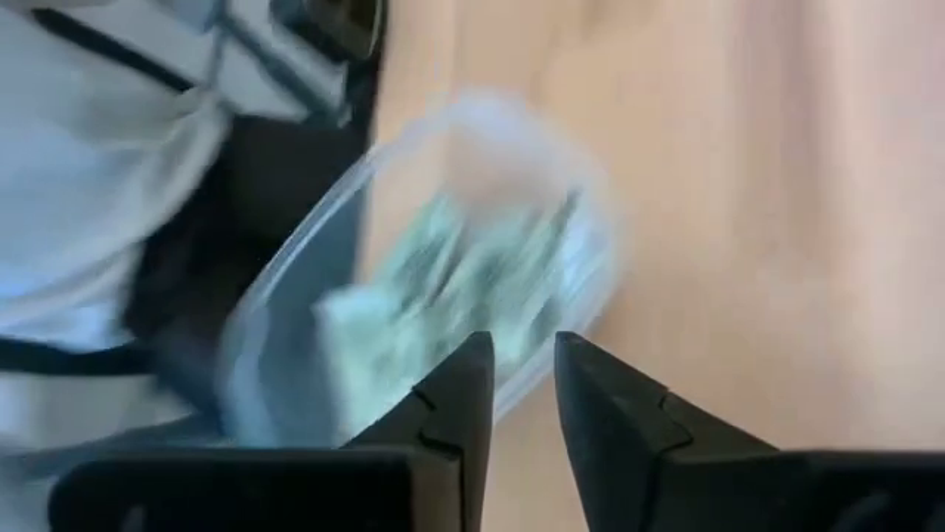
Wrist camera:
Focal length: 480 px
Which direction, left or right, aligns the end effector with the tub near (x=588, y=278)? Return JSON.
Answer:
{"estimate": "right"}
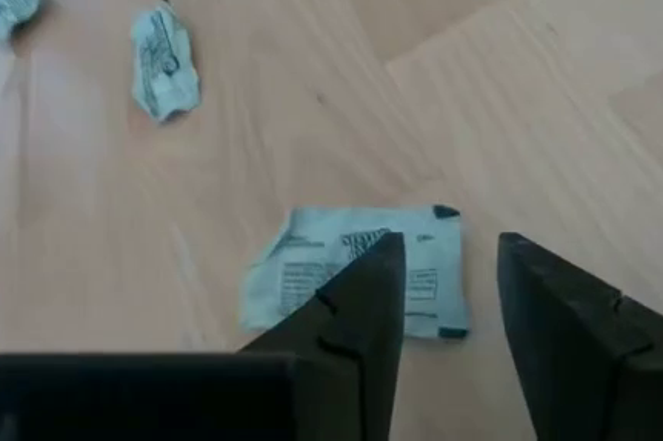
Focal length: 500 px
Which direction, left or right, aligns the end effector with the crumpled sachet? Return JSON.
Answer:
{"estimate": "left"}
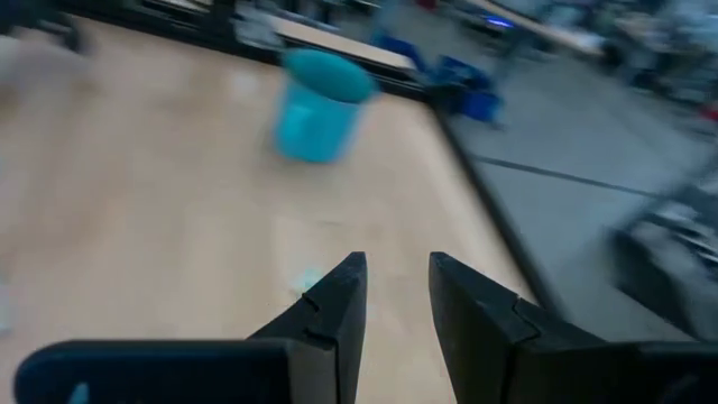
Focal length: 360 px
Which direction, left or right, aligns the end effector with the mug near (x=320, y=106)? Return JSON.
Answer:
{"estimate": "left"}
